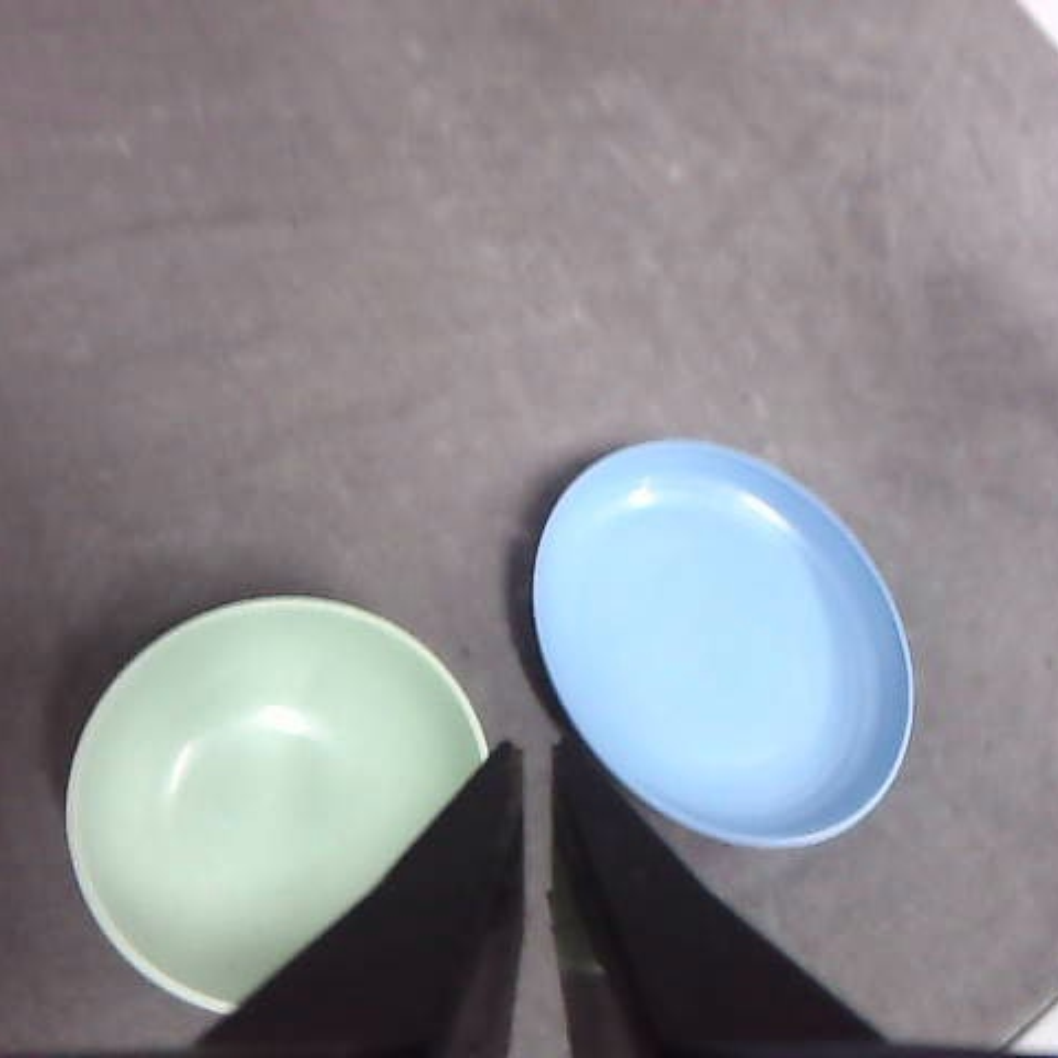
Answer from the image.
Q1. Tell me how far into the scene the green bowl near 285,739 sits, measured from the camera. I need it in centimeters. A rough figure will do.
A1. 39 cm.

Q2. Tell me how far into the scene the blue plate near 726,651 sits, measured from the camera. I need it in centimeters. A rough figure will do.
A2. 48 cm.

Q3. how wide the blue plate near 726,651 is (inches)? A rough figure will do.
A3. 8 in.

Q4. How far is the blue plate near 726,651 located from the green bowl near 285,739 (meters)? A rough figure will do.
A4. 0.21 m.

